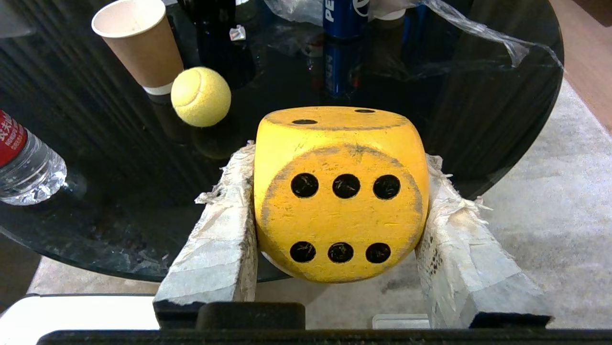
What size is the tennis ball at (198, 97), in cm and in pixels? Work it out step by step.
Physical size ~ 6.4 cm
Edge pixels: (170, 97), (231, 97)
Size in pixels = 231 - 170 = 61 px
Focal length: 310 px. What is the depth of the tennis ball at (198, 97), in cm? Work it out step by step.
Depth = focal length * physical size / size in pixels = 310 * 6.4 / 61 = 32.5 cm
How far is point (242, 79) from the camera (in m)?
0.416
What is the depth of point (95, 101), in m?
0.409
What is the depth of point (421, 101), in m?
0.379
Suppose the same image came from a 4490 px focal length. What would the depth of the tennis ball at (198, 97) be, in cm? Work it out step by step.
Depth = focal length * physical size / size in pixels = 4490 * 6.4 / 61 = 471.1 cm
